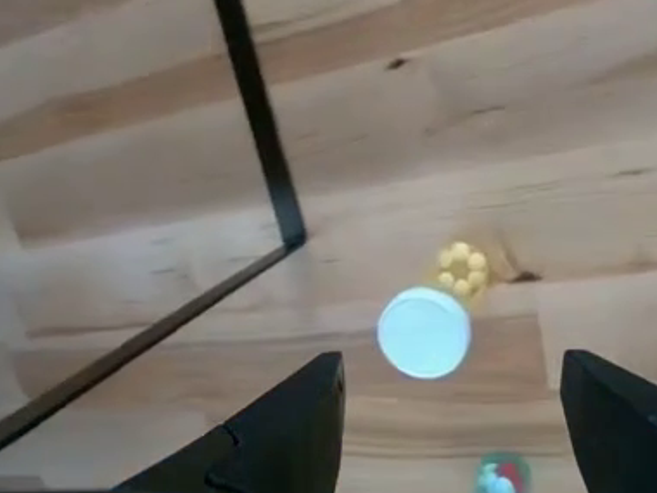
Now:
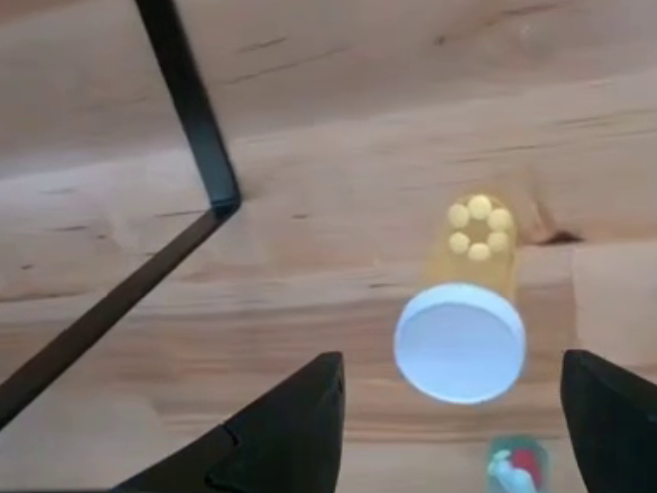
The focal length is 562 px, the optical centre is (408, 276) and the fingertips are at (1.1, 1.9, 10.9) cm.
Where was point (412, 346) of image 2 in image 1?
[392, 331]
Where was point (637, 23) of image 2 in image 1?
[565, 116]
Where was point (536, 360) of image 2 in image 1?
[516, 382]
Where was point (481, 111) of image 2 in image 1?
[460, 180]
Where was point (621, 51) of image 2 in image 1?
[556, 136]
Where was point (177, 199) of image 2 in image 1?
[245, 246]
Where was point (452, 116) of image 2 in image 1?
[439, 184]
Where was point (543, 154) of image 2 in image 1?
[506, 212]
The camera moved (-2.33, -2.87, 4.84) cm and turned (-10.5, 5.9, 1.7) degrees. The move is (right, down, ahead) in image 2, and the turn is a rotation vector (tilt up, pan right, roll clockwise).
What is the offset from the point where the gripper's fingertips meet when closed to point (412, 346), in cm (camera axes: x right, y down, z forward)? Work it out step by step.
Same point in image 1: (392, 331)
Lens distortion: small
With the camera's turn undone = (392, 331) rotated by (10.5, -5.9, -1.7) degrees = (334, 229)
Shift in y = 229 - 346 = -117 px
Pixels from centre = 229 - 276 = -47 px
Depth = (focal length · move down - pixels from centre · move ahead) / shift = (562 · (-2.87) - (-47) · 4.84) / (-117) = (-1612.94 - (-227.48)) / (-117) = -1385.46 / (-117) = 11.8 cm
Right of the camera = (x - centre x) · depth / focal length = (412 - 408) · 11.8 / 562 = 0.1 cm
Down from the camera = (y - centre y) · depth / focal length = (346 - 276) · 11.8 / 562 = 1.5 cm
Offset = (right, down, depth) - fingertips = (0.1, 1.5, 11.8) - (1.1, 1.9, 10.9) = (-1.0, -0.4, 0.9) cm
Between the fingers? maybe
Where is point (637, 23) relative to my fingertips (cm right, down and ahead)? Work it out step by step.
Same point in image 1: (565, 116)
Lens distortion: small
With the camera's turn undone = (565, 116) rotated by (10.5, -5.9, -1.7) degrees = (507, -2)
Shift in x = 507 - 637 = -130 px
Pixels from centre = 507 - 408 = 99 px
Depth = (focal length · move right - pixels from centre · move ahead) / shift = (562 · (-2.33) - 99 · 4.84) / (-130) = (-1309.46 - 479.16) / (-130) = -1788.62 / (-130) = 13.8 cm
Right of the camera = (x - centre x) · depth / focal length = (637 - 408) · 13.8 / 562 = 5.6 cm
Down from the camera = (y - centre y) · depth / focal length = (23 - 276) · 13.8 / 562 = -6.2 cm
Offset = (right, down, depth) - fingertips = (5.6, -6.2, 13.8) - (1.1, 1.9, 10.9) = (4.5, -8.1, 2.9) cm
Between the fingers? no
